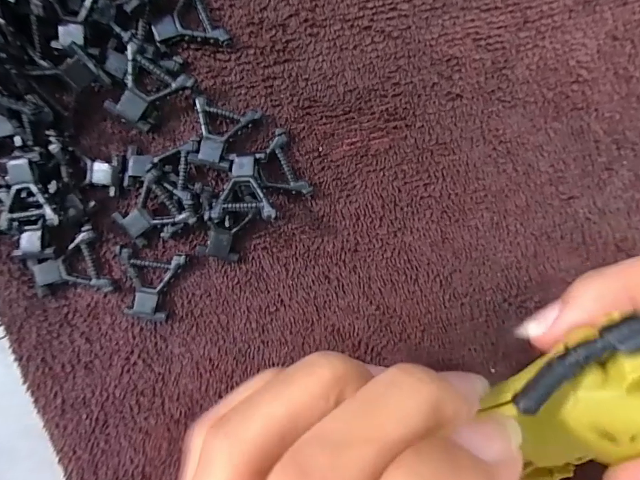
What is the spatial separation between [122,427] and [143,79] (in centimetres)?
10.3

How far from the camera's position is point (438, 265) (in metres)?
0.119

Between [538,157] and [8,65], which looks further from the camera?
[538,157]

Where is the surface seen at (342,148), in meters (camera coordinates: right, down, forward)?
(0.007, -0.028, 0.114)

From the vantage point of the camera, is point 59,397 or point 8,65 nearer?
point 8,65

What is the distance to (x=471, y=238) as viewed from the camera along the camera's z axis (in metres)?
0.119

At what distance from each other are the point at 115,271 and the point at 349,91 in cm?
8.7

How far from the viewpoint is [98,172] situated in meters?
0.106

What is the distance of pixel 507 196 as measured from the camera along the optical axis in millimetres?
119

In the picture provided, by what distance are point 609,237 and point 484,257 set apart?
4.1cm

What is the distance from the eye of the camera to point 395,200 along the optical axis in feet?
0.381

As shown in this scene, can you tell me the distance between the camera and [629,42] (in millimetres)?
115

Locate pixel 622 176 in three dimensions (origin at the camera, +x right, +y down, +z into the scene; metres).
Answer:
(0.097, -0.020, 0.120)

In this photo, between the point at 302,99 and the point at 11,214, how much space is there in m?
0.085

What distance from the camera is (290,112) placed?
111 millimetres

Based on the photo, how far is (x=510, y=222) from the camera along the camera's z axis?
11.9 cm

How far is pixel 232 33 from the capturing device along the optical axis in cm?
10.7

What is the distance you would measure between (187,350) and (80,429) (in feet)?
0.130

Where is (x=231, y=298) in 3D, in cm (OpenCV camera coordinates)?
(-2.7, 1.8, 11.5)

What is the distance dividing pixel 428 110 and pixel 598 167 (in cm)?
5.8
